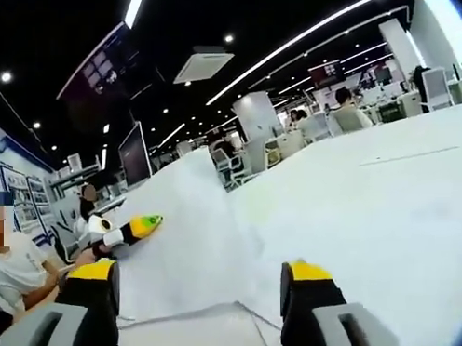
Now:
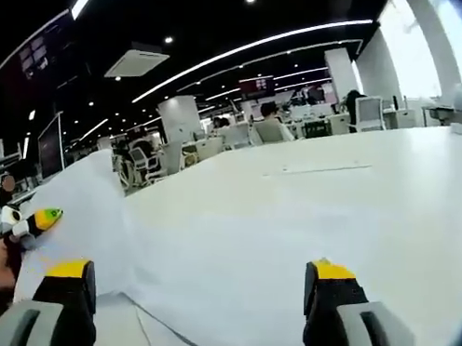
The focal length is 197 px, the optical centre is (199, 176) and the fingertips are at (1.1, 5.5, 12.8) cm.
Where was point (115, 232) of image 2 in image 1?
[224, 235]
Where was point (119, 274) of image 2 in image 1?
[235, 282]
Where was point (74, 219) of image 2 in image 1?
[175, 225]
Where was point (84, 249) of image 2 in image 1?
[192, 257]
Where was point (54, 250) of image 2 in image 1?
[154, 258]
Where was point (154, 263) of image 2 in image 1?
[269, 266]
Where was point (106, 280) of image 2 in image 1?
[220, 289]
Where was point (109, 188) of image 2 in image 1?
[212, 188]
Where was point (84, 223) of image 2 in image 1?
[188, 228]
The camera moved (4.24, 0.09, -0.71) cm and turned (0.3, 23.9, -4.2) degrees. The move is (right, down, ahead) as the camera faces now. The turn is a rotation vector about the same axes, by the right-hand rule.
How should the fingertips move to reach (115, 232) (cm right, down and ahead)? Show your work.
Same point in image 1: (224, 235)
Lens distortion: too large to triangulate
Estimated depth ≈ 22.7 cm
Right of the camera ≈ -10.7 cm
Down from the camera ≈ 7.1 cm
From the fingertips = (right, down, depth) - fingertips = (-10.7, 7.1, 22.7) - (1.1, 5.5, 12.8) = (-11.8, 1.6, 9.9) cm
Between the fingers? no
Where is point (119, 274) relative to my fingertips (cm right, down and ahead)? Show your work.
Same point in image 1: (235, 282)
Lens distortion: too large to triangulate
Estimated depth ≈ 19.2 cm
Right of the camera ≈ -9.2 cm
Down from the camera ≈ 11.3 cm
From the fingertips = (right, down, depth) - fingertips = (-9.2, 11.3, 19.2) - (1.1, 5.5, 12.8) = (-10.3, 5.8, 6.4) cm
Between the fingers? no
